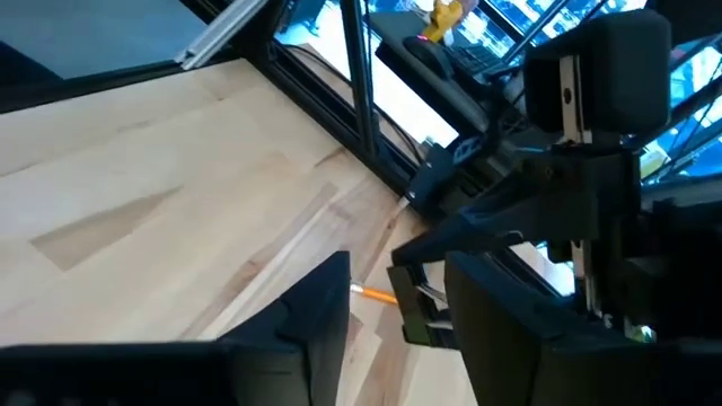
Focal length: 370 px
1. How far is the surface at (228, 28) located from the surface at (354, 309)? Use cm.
37.2
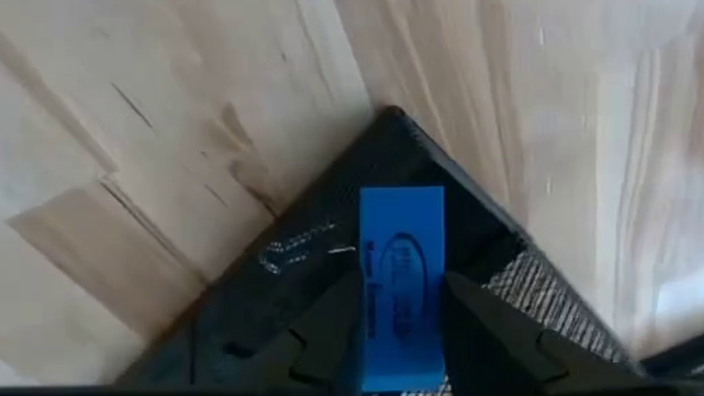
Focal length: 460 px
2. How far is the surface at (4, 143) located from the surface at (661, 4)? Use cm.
23.1
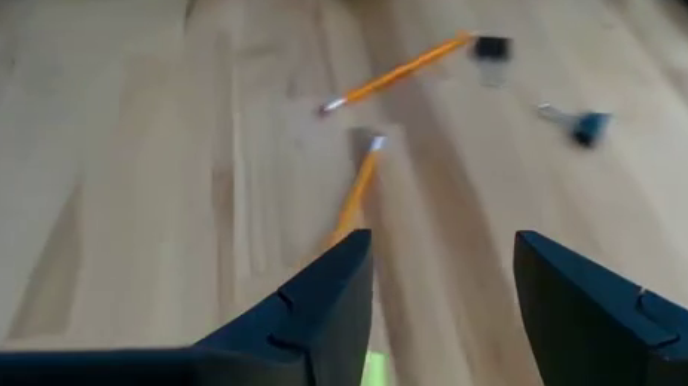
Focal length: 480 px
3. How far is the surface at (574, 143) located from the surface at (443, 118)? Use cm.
11.2
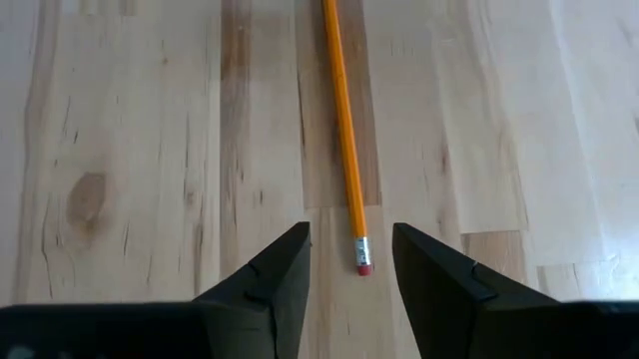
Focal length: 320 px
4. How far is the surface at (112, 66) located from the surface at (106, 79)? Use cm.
0.8
